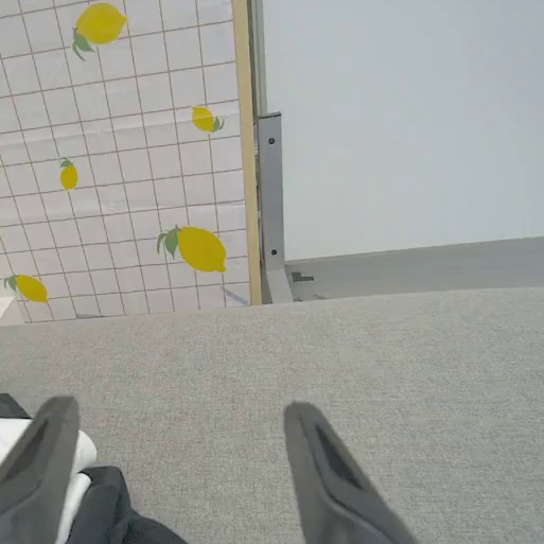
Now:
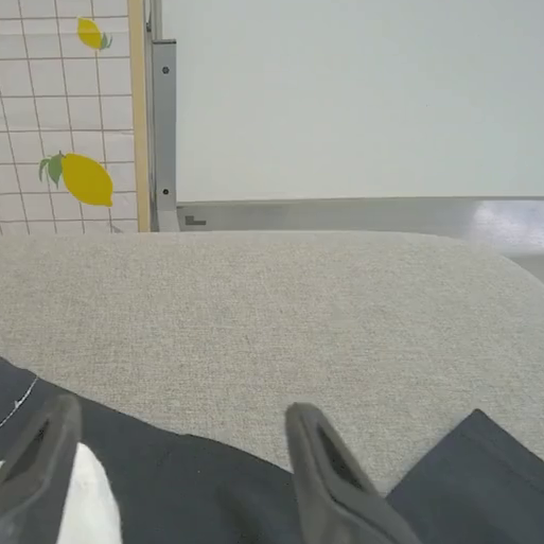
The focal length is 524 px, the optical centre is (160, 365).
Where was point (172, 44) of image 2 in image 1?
[277, 116]
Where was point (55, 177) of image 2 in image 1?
[172, 249]
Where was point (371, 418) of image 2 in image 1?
out of view
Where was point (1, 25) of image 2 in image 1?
[124, 121]
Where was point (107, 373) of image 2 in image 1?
[275, 446]
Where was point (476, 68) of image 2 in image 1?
out of view
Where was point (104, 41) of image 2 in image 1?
[216, 124]
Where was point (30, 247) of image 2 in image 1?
[179, 326]
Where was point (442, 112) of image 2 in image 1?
out of view
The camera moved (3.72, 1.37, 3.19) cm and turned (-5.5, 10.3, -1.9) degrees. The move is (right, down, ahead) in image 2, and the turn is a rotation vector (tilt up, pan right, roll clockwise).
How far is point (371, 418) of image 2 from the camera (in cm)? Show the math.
Match in image 1: out of view, so can't triangulate
Depth by eye ≈ 25.4 cm
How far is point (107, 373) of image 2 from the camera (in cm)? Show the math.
Match in image 1: (275, 446)
Lens distortion: small
With the camera's turn undone = (275, 446) rotated by (5.5, -10.3, 1.9) degrees = (176, 396)
Parallax in x = 176 − 107 = 69 px
Pixels from centre = 176 − 160 = 16 px
Depth = (focal length × move right − pixels from centre × move ahead) ÷ parallax = (524 × 3.72 − 16 × 3.19) ÷ 69 = (1949.28 − 51.04) ÷ 69 = 1898.24 ÷ 69 = 27.5 cm
